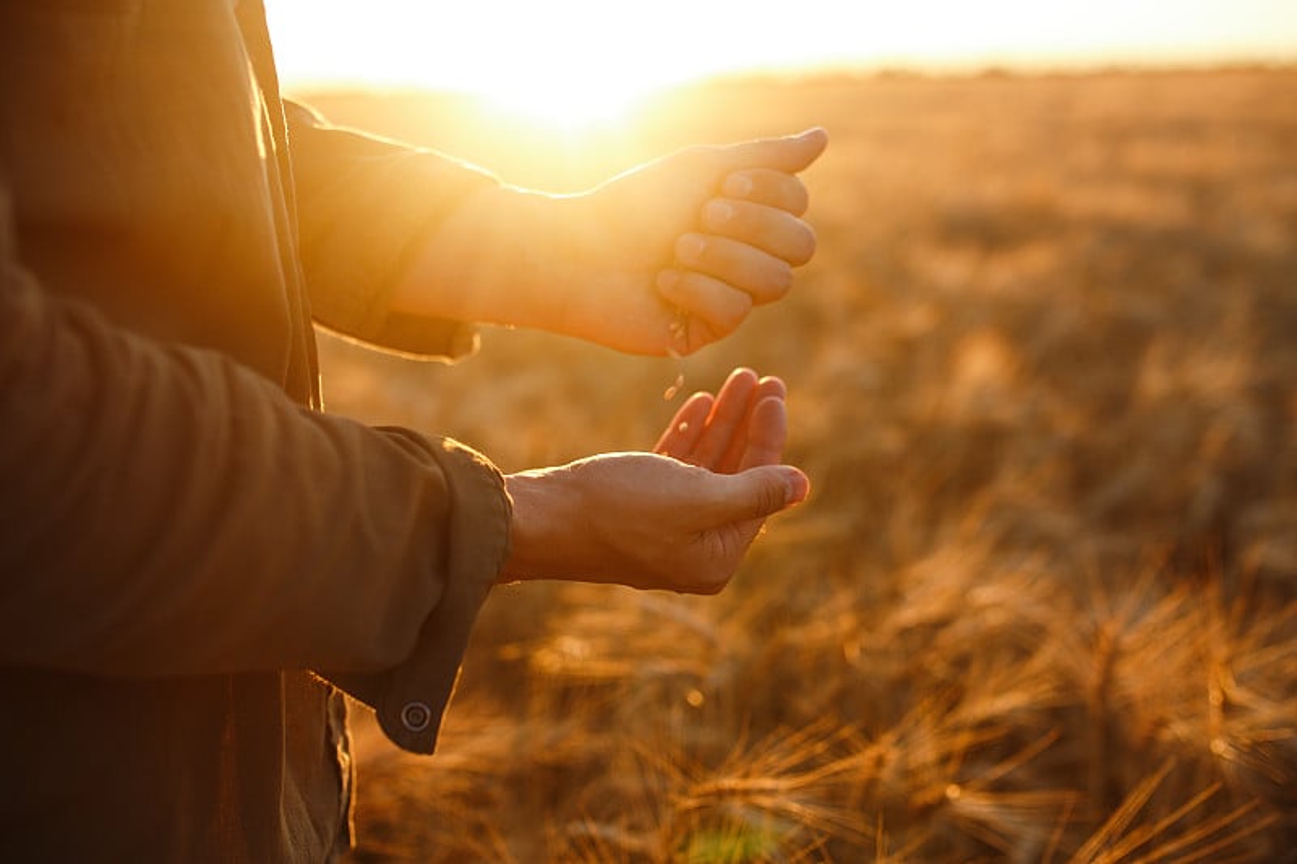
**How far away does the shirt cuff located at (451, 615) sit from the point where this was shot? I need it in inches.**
Somewhere near 28.8in.

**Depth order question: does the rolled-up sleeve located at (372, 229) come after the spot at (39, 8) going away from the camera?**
Yes

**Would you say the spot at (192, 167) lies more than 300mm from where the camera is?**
Yes

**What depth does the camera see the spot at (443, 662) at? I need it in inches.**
Maybe 29.1in.

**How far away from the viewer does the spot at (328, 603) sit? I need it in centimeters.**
It's about 69.2cm away.

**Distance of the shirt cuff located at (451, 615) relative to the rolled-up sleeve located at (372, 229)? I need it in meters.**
0.306m or so.

